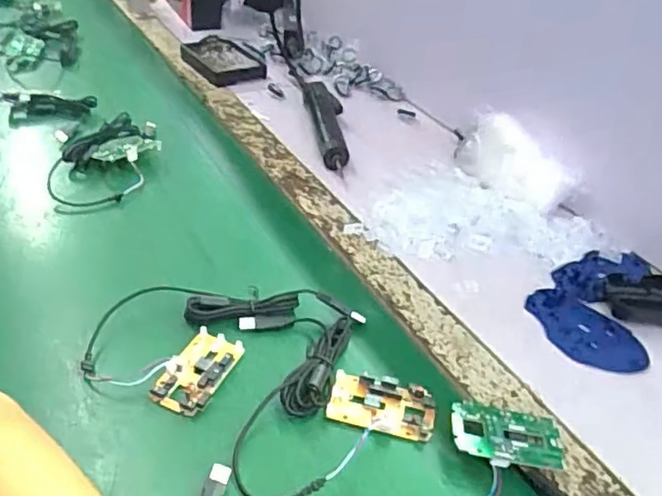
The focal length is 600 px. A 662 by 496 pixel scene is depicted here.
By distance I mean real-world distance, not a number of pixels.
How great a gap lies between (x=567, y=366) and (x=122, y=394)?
14.99 inches

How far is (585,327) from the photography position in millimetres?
574

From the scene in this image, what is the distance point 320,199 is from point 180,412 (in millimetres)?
333

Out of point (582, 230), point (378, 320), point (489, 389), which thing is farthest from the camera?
point (582, 230)

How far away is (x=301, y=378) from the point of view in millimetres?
460

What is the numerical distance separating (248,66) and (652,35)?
0.631m

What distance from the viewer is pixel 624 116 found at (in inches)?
41.89

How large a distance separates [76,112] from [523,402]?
72.0 cm

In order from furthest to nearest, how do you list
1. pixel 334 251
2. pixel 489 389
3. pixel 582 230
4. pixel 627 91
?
pixel 627 91 → pixel 582 230 → pixel 334 251 → pixel 489 389

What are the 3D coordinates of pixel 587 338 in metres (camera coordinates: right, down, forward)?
(0.232, 0.083, 0.566)

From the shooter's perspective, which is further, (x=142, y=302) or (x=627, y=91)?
(x=627, y=91)

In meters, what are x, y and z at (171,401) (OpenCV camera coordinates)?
(-0.125, 0.120, 0.450)

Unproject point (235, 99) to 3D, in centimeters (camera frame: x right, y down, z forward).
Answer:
(-14.8, -22.6, 91.4)

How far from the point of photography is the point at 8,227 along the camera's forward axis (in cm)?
89.1

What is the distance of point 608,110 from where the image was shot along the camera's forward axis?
105.9 centimetres

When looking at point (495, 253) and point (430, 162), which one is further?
point (430, 162)

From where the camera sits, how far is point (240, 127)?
848 millimetres

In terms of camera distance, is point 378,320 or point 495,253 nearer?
point 378,320

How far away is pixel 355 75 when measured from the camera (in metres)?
0.998

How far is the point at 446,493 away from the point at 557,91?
0.877 meters

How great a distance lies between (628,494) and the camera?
0.432m

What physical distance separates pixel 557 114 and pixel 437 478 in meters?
0.855

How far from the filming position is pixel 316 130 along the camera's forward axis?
2.688ft
